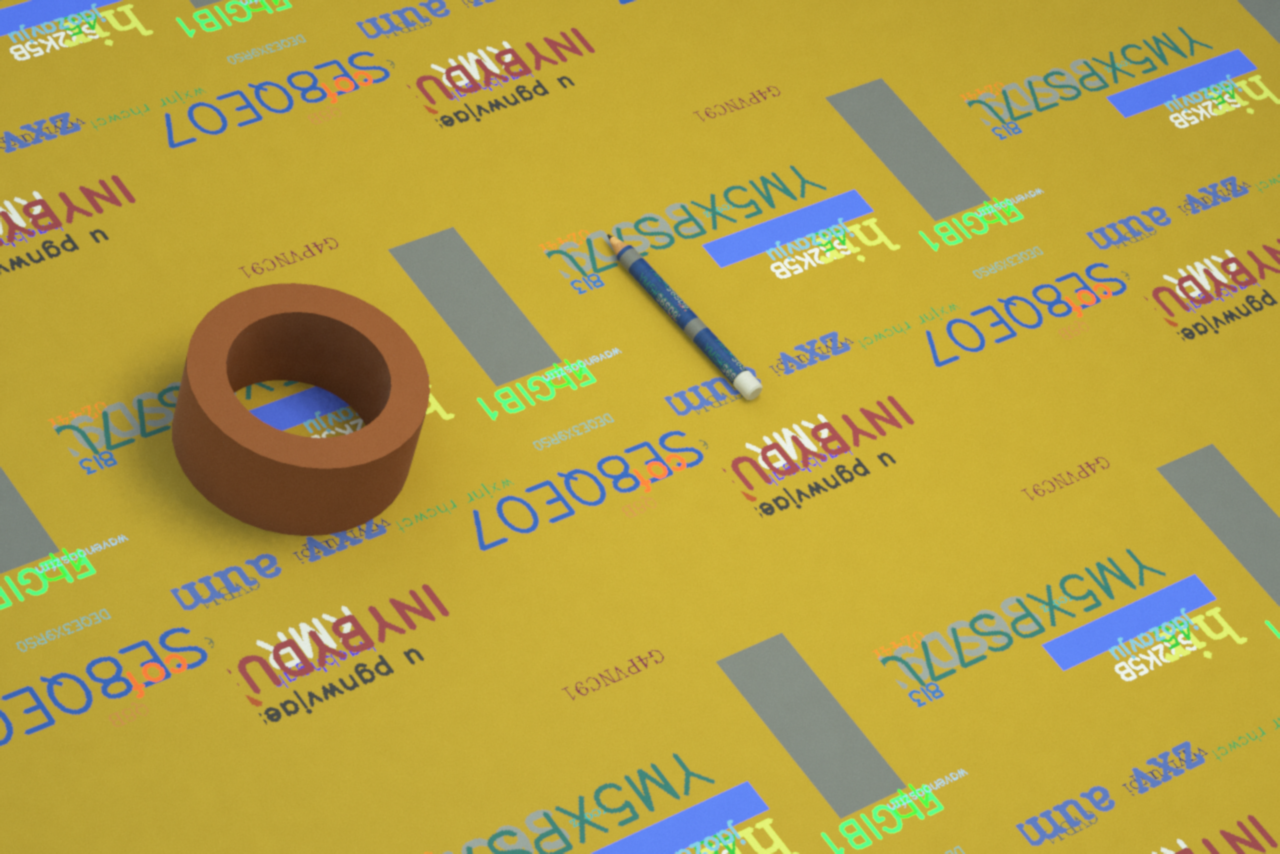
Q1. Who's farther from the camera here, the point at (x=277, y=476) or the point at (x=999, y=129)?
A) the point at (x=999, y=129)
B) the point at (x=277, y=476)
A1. A

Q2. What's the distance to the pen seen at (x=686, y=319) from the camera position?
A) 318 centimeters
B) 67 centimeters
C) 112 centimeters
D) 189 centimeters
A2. D

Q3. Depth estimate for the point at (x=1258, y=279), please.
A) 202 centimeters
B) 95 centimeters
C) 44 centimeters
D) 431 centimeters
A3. A

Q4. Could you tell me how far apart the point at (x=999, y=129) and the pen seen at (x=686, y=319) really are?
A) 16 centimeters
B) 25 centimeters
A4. B

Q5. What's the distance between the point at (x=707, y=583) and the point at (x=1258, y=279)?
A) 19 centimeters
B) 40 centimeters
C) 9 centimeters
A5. B

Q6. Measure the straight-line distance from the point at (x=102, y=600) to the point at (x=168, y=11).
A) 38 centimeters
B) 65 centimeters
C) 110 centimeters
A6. A

